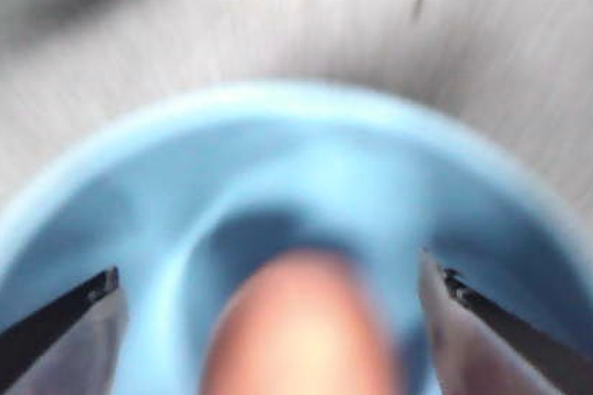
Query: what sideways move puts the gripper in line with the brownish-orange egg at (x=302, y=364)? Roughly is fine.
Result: From here, 5 mm to the right.
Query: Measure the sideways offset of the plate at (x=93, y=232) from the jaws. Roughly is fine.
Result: Roughly 35 mm to the left.
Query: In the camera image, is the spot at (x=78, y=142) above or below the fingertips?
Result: The spot at (x=78, y=142) appears above the fingertips in the camera image.
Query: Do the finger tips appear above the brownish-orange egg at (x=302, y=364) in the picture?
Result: Yes.
